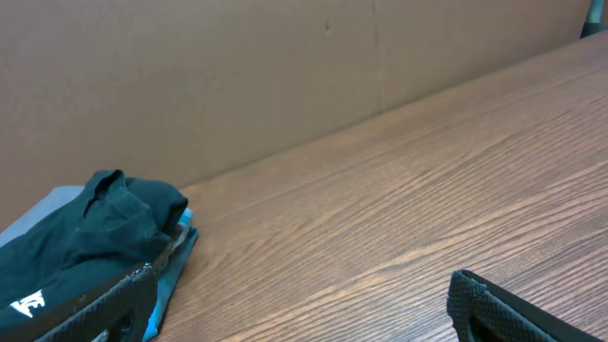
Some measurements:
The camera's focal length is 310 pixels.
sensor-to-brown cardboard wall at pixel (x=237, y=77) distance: 21 in
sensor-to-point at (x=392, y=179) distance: 18 in
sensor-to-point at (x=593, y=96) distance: 20 in
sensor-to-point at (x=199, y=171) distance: 24 in
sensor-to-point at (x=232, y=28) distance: 20 in
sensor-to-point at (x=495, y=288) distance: 3 in
